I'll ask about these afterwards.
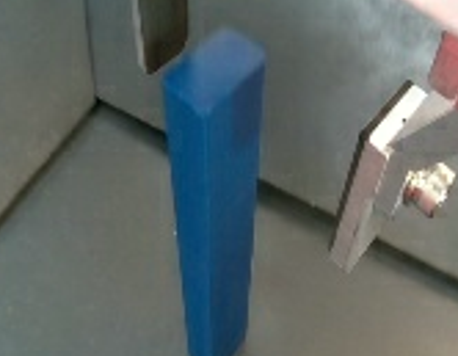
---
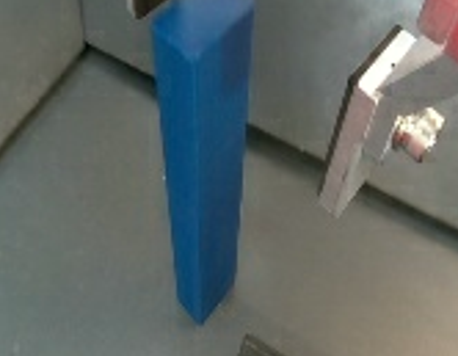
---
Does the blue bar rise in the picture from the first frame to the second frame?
yes

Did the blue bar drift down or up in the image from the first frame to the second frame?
up

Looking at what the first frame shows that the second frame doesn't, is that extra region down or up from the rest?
up

